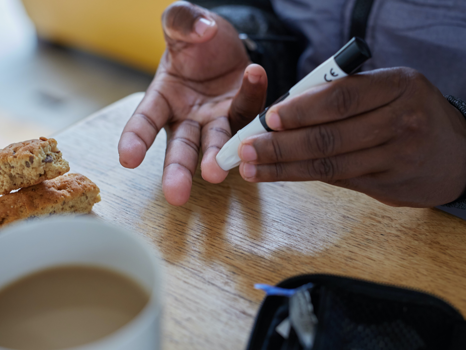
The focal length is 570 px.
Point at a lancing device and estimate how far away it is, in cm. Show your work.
Location: (310, 81)
Edges: (217, 160), (364, 43)
Size in the image = √((364 - 217)² + (160 - 43)²) = 188 px
True size ≈ 10.0 cm
Distance = focal length × true size / size in the image = 570 × 10.0 / 188 = 30.3 cm
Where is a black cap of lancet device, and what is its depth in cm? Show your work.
Location: (352, 55)
Edges: (340, 68), (365, 42)
Size in the image = √((365 - 340)² + (68 - 42)²) = 36 px
True size ≈ 1.8 cm
Distance = focal length × true size / size in the image = 570 × 1.8 / 36 = 28.5 cm
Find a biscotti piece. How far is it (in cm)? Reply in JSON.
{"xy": [31, 204], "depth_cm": 32.2}
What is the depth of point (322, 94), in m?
0.31
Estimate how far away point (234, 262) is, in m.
0.30
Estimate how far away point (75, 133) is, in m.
0.41
